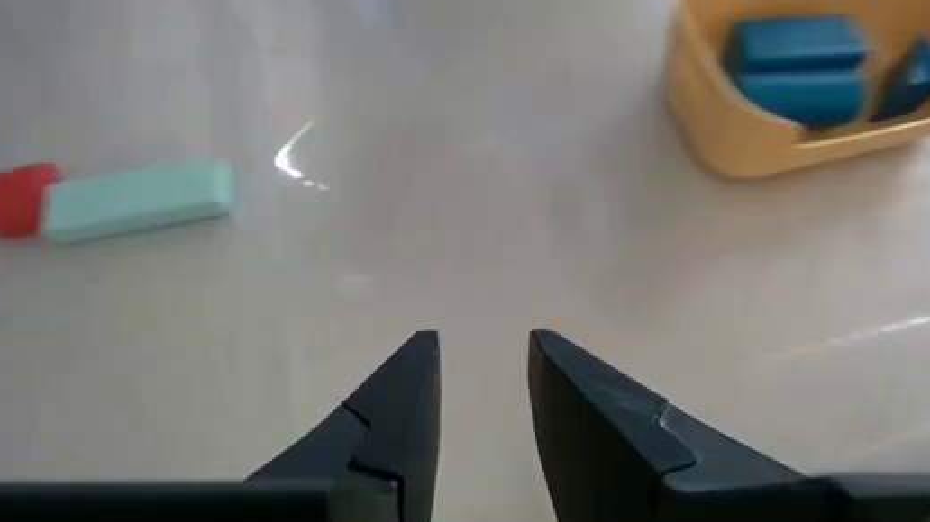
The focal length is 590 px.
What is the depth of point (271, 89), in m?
0.34
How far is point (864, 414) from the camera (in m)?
0.25
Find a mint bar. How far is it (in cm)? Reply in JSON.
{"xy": [139, 198], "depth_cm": 29.3}
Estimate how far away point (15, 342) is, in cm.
27.8
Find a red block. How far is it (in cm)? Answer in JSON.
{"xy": [8, 198], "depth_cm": 29.2}
